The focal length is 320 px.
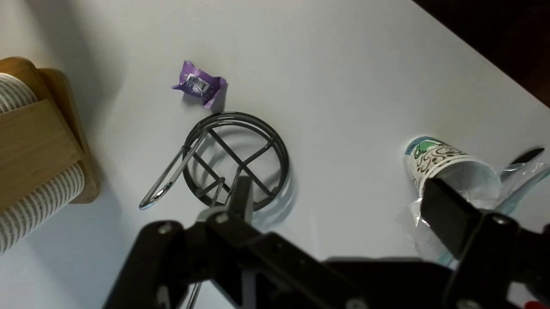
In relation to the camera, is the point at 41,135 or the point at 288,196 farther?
the point at 288,196

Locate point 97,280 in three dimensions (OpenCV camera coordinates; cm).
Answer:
(-34.9, 24.3, 61.4)

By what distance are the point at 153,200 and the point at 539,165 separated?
0.601m

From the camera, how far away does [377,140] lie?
478 mm

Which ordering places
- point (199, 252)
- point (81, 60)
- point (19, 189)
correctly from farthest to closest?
1. point (81, 60)
2. point (19, 189)
3. point (199, 252)

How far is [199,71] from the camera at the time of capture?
0.430 meters

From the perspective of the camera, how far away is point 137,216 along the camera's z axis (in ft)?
1.811

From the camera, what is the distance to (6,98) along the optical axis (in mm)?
384

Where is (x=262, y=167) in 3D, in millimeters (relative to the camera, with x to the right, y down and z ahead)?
(-23, 19, 505)

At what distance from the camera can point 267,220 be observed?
1.791ft

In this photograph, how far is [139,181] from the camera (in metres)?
0.522

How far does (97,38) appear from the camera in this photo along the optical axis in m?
0.436

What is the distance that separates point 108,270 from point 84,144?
275mm

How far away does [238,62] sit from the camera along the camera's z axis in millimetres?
444

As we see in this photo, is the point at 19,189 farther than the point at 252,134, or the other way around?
the point at 252,134

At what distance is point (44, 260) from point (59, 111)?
1.125 feet

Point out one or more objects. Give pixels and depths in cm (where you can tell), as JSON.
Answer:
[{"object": "purple packet", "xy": [200, 84], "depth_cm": 43.2}, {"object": "wire stand", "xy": [242, 163]}, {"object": "tabletop", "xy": [343, 128], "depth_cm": 47.4}, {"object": "paper cup", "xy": [438, 159], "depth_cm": 39.2}]

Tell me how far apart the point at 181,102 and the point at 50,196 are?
20.9 centimetres
